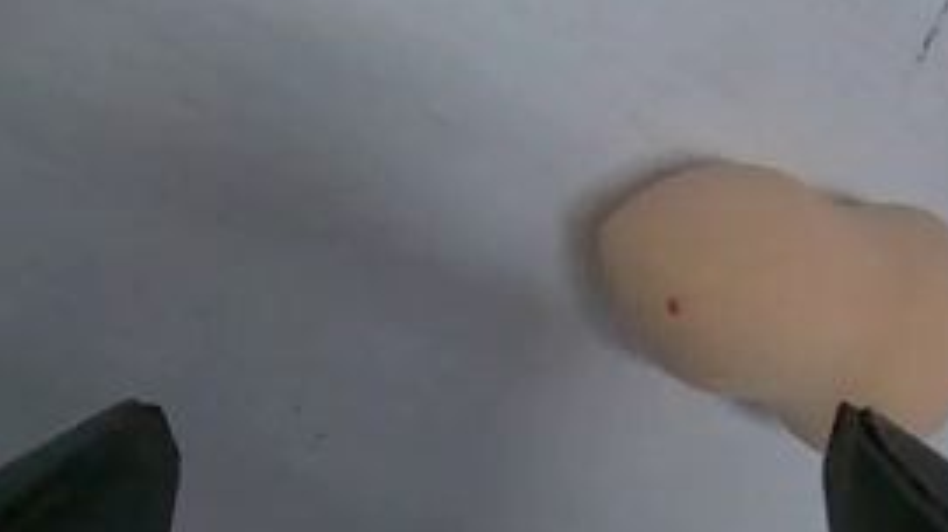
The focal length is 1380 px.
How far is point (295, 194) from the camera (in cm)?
19.0
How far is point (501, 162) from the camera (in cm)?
19.8
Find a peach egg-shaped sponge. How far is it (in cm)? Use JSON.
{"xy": [781, 299], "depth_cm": 18.6}
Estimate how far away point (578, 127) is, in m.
0.201
